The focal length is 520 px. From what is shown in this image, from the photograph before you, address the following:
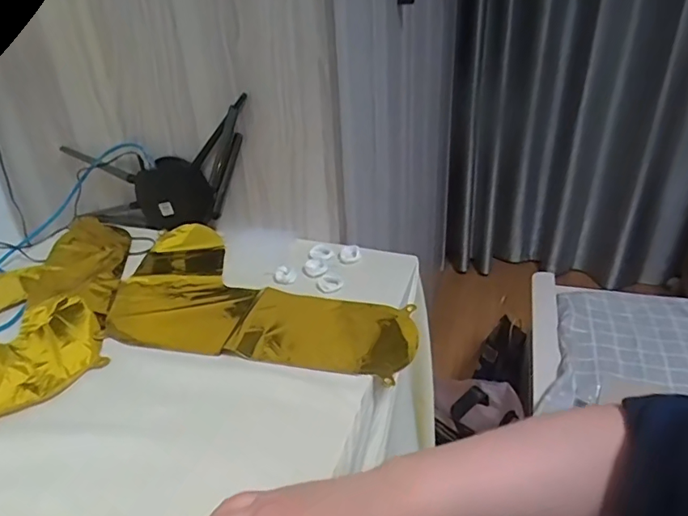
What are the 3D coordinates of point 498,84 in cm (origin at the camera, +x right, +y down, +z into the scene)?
(42.2, -47.5, 141.1)

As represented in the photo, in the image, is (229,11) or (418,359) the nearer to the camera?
(229,11)

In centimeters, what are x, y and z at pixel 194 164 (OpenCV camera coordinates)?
(-21.0, -13.1, 72.5)

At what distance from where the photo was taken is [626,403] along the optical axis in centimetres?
40.3

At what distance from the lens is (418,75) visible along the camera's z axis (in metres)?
1.06

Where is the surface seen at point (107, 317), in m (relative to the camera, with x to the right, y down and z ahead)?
(-0.273, 0.069, 0.594)

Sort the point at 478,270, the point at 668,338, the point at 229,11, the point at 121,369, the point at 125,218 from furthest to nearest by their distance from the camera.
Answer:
1. the point at 478,270
2. the point at 668,338
3. the point at 125,218
4. the point at 229,11
5. the point at 121,369

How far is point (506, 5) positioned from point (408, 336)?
3.727 ft

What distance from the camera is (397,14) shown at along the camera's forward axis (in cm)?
88.7

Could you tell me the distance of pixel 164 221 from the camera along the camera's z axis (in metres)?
0.76

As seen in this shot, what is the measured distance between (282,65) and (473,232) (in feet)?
4.71

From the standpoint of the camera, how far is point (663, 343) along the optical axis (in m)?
1.06

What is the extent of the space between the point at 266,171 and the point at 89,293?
0.893 feet

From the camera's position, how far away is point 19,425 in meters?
0.46

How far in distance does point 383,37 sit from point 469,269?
1.41 metres

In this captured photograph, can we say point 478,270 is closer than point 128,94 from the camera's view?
No

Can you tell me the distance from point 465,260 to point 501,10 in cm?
95.9

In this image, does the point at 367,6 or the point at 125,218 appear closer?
the point at 367,6

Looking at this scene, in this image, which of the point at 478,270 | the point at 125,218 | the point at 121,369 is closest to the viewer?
the point at 121,369

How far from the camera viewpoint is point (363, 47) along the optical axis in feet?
2.41

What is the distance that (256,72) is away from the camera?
0.64m

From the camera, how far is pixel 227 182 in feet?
2.35

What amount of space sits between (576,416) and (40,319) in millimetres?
560
